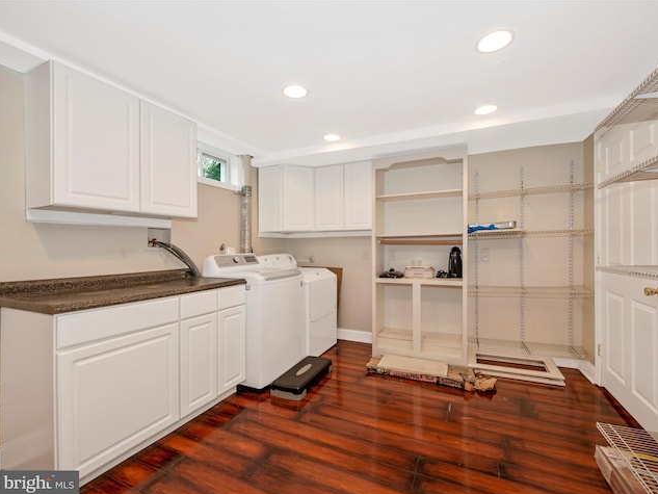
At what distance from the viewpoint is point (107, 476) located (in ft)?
5.27

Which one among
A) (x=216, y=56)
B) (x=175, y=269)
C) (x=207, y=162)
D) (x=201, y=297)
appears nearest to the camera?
(x=216, y=56)

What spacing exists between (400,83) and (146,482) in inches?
108

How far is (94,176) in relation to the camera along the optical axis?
6.02ft

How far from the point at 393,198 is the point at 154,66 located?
2.42m

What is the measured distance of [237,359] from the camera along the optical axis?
8.06 feet

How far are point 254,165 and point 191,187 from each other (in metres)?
1.38

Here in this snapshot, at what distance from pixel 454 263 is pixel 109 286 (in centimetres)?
307

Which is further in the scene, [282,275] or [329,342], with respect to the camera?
[329,342]

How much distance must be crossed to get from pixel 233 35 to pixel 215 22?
0.11 meters

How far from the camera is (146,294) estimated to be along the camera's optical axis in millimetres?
1745

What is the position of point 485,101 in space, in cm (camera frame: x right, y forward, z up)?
(118, 230, 110)

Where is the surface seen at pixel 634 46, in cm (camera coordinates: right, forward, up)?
(167, 167, 110)

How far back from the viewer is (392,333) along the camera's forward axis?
3.61 m

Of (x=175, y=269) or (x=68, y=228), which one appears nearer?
(x=68, y=228)

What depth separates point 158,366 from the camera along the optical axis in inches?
72.1

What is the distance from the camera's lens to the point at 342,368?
120 inches

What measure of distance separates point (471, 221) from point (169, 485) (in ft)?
11.0

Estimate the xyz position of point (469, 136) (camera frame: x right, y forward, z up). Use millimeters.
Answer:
(1272, 2769, 998)

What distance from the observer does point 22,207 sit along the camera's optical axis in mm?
1793

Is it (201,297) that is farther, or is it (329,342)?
(329,342)

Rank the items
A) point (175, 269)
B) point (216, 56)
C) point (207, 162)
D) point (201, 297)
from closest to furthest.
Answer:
1. point (216, 56)
2. point (201, 297)
3. point (175, 269)
4. point (207, 162)

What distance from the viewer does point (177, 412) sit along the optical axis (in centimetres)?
195
